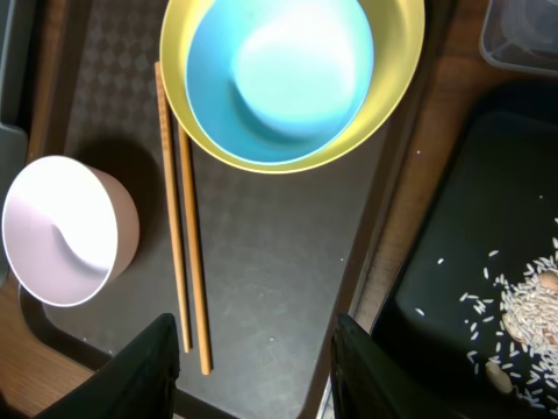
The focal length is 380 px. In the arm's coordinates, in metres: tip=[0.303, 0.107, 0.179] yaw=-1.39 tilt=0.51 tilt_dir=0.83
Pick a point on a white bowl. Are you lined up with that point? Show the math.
White bowl: pixel (71, 225)
Going straight down, the gripper lands at: (334, 248)
Offset right in the image ≈ -0.237 m
Offset up in the image ≈ 0.010 m
Image right, in the arm's axes = (cos(yaw), sin(yaw)) = (cos(-1.39), sin(-1.39)) = (0.180, -0.984)
Image up, in the arm's axes = (-sin(yaw), cos(yaw)) = (0.984, 0.180)
Move = offset right × image right + offset up × image up = -0.237 × (0.180, -0.984) + 0.010 × (0.984, 0.180) = (-0.033, 0.235) m
Target = tip + move = (0.303, 0.107) + (-0.033, 0.235) = (0.270, 0.342) m
Distance to move = √((-0.033)² + 0.235²) = 0.237 m
Lined up (within 0.02 m)? 0.237 ≥ 0.02, so no
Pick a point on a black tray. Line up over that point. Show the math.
Black tray: pixel (541, 146)
Going straight down, the gripper lands at: (334, 248)
Offset right in the image ≈ 0.123 m
Offset up in the image ≈ 0.069 m
Image right, in the arm's axes = (cos(yaw), sin(yaw)) = (cos(-1.39), sin(-1.39)) = (0.180, -0.984)
Image up, in the arm's axes = (-sin(yaw), cos(yaw)) = (0.984, 0.180)
Move = offset right × image right + offset up × image up = 0.123 × (0.180, -0.984) + 0.069 × (0.984, 0.180) = (0.090, -0.109) m
Target = tip + move = (0.303, 0.107) + (0.090, -0.109) = (0.393, -0.002) m
Distance to move = √(0.090² + (-0.109)²) = 0.141 m
Lined up before moving (within 0.02 m)? 0.141 ≥ 0.02, so no
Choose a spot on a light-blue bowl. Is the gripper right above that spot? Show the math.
Light-blue bowl: pixel (280, 64)
Going straight down, the gripper lands at: (334, 248)
Offset right in the image ≈ -0.039 m
Offset up in the image ≈ 0.133 m
Image right, in the arm's axes = (cos(yaw), sin(yaw)) = (cos(-1.39), sin(-1.39)) = (0.180, -0.984)
Image up, in the arm's axes = (-sin(yaw), cos(yaw)) = (0.984, 0.180)
Move = offset right × image right + offset up × image up = -0.039 × (0.180, -0.984) + 0.133 × (0.984, 0.180) = (0.124, 0.062) m
Target = tip + move = (0.303, 0.107) + (0.124, 0.062) = (0.427, 0.169) m
Distance to move = √(0.124² + 0.062²) = 0.139 m
Lined up (within 0.02 m)? 0.139 ≥ 0.02, so no
